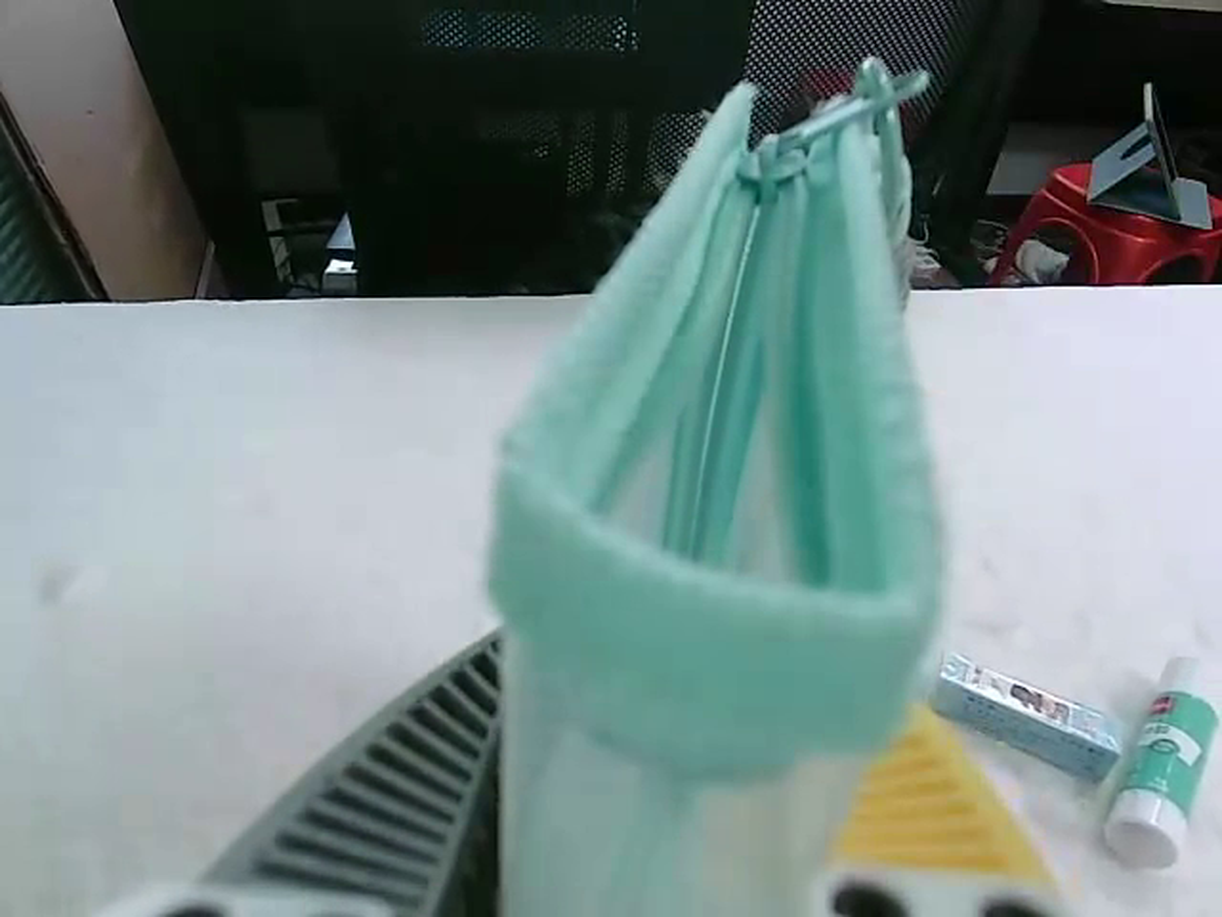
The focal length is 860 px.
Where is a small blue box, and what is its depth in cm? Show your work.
Location: (1026, 705)
Endpoints: (1013, 746), (1040, 689)
Apparent size = √((1040 - 1013)² + (746 - 689)²) = 63 px
Physical size ≈ 2.0 cm
Depth = focal length × physical size / apparent size = 860 × 2.0 / 63 = 27.3 cm
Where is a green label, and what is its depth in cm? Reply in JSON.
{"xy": [1156, 761], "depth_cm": 26.4}
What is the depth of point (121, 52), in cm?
107.2
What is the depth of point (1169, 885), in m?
0.25
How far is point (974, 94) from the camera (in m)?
1.55
